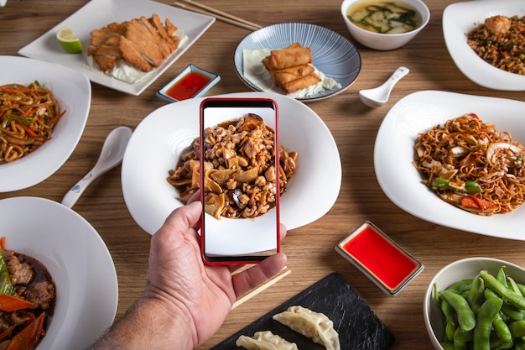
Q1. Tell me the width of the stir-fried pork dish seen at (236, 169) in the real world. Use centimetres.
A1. 14.4 centimeters or so.

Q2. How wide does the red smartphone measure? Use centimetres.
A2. Maybe 8.7 centimeters.

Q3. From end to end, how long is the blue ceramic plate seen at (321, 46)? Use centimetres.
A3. About 19.2 centimeters, I think.

